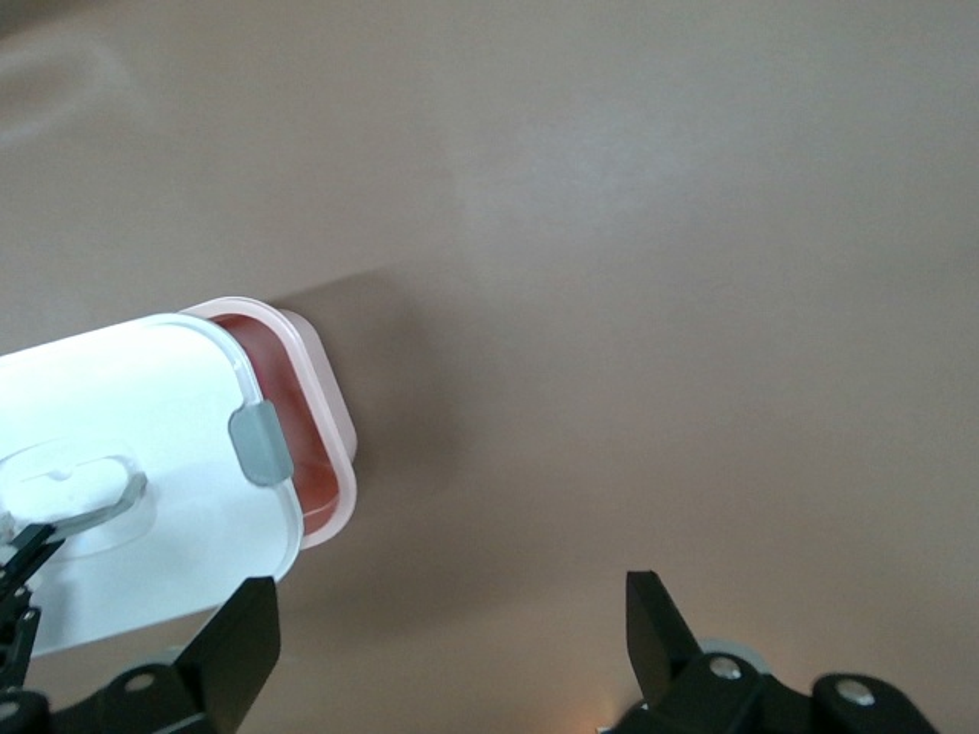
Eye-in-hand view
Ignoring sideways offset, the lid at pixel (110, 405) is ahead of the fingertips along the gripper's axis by 31.1 cm.
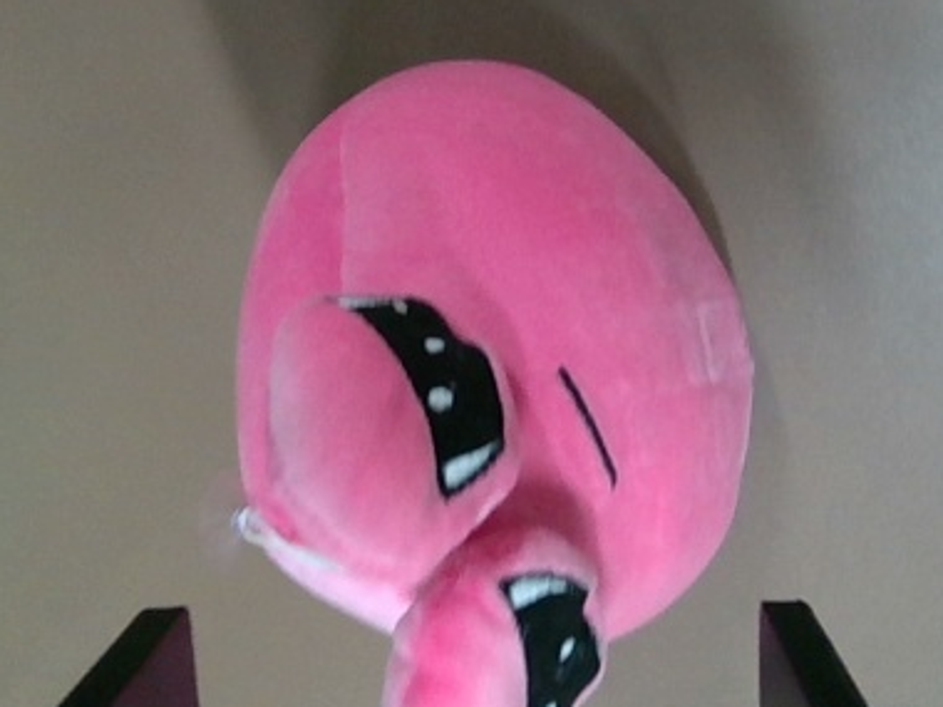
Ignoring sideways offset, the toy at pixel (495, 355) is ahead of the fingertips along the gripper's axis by 6.2 cm.
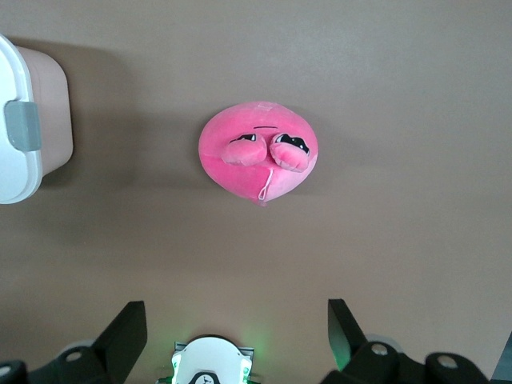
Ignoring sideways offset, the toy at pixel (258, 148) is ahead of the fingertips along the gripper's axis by 22.6 cm.
